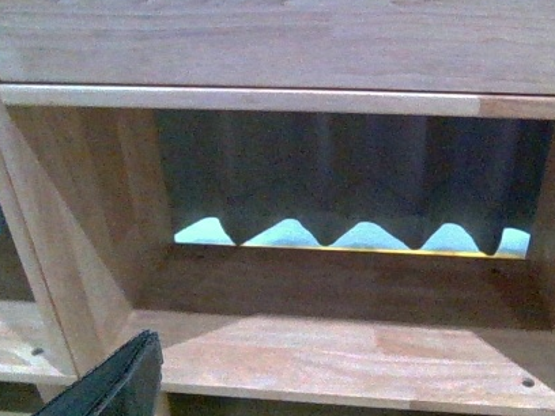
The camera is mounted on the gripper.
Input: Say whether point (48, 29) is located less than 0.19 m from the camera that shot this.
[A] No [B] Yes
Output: A
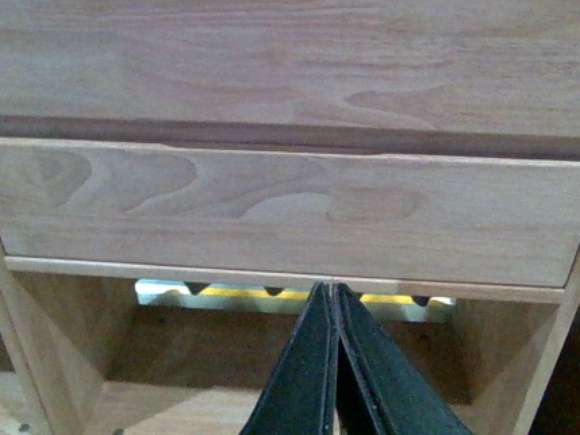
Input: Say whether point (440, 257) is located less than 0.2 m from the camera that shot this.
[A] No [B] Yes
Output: A
